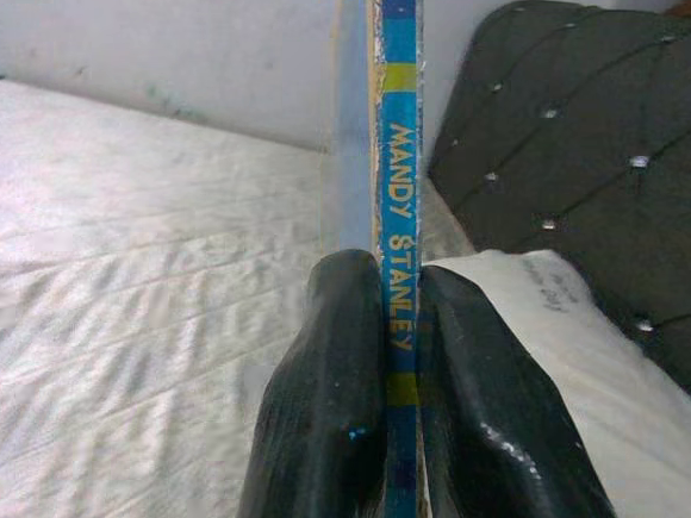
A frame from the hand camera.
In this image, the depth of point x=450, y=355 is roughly 6.8 cm.
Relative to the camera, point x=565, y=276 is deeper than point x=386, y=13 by 65.4 cm.
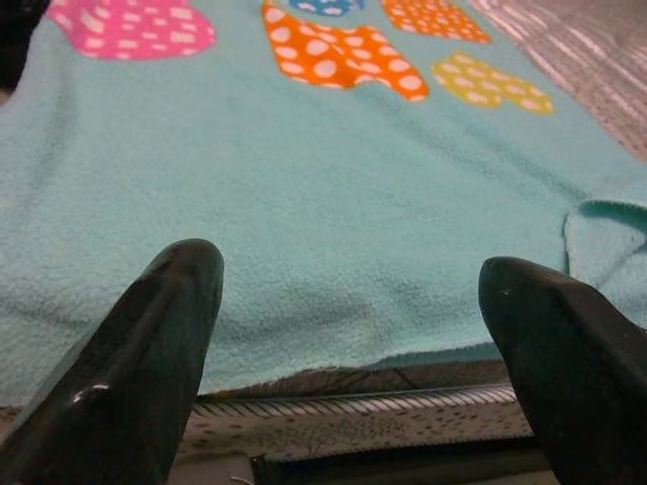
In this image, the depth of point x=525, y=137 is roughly 33.9 cm.
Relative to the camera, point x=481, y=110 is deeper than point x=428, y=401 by 12.5 cm.
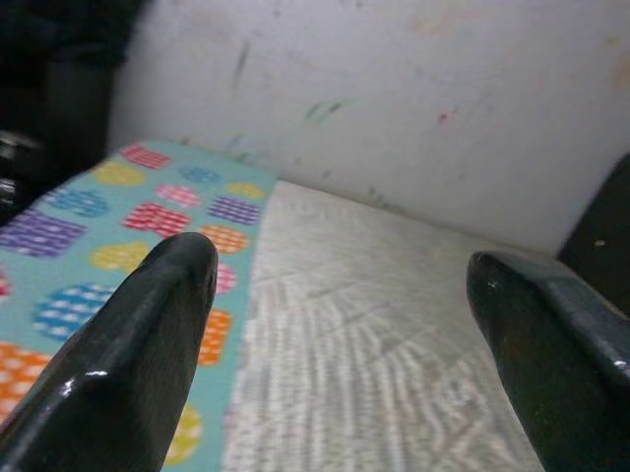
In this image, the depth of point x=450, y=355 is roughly 82.4 cm.
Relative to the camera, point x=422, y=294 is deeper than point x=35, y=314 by 42.8 cm.
